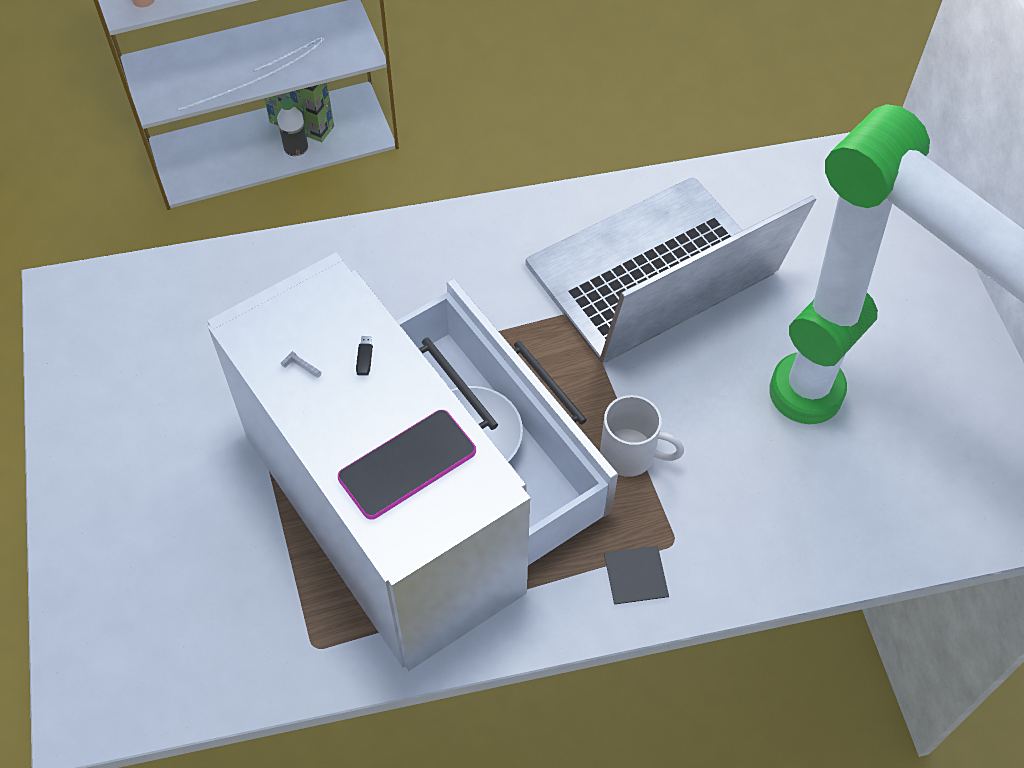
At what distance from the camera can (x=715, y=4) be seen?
3543 mm

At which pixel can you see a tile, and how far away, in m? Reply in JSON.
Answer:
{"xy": [636, 575], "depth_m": 1.614}

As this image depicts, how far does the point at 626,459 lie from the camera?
165.3cm

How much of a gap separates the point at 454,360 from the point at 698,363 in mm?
344

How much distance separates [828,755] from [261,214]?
181.5 cm

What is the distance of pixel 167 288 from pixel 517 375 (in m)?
0.564

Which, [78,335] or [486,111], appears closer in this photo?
[78,335]

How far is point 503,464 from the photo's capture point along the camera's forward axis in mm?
1417

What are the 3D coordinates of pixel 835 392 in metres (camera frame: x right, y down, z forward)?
(0.440, 0.012, 1.723)

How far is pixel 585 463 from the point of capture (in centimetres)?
158.4

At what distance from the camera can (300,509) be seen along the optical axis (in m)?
1.619

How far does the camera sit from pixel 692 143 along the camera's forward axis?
326.9cm

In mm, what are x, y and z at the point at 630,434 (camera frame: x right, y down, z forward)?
(161, 69, 1722)

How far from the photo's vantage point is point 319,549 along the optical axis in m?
1.635

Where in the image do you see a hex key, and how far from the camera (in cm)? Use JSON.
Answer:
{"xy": [301, 364], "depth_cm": 145.6}

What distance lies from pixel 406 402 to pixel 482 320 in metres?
0.270

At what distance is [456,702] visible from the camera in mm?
2492

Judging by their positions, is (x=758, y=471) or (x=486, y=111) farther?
(x=486, y=111)

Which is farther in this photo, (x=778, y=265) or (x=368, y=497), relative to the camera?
(x=778, y=265)
